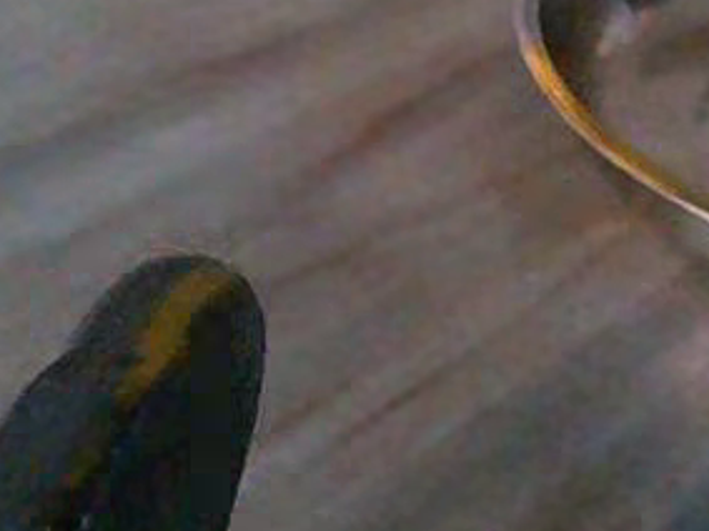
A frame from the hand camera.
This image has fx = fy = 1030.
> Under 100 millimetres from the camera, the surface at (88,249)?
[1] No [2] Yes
[1] No
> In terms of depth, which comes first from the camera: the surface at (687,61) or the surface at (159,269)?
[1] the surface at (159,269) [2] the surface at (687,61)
[1] the surface at (159,269)
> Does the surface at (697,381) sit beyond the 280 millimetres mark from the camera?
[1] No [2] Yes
[1] No
